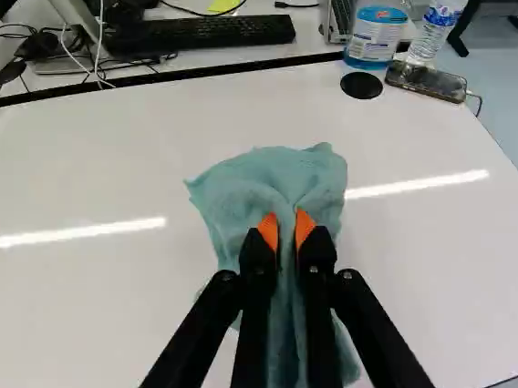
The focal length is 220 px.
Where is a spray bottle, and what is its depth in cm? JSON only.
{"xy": [379, 21], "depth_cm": 40.8}
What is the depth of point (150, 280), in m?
0.280
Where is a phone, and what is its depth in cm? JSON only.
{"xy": [426, 81], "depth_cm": 45.8}
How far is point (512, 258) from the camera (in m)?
0.293
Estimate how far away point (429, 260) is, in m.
0.293
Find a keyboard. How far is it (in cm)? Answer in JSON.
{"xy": [203, 36], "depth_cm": 51.2}
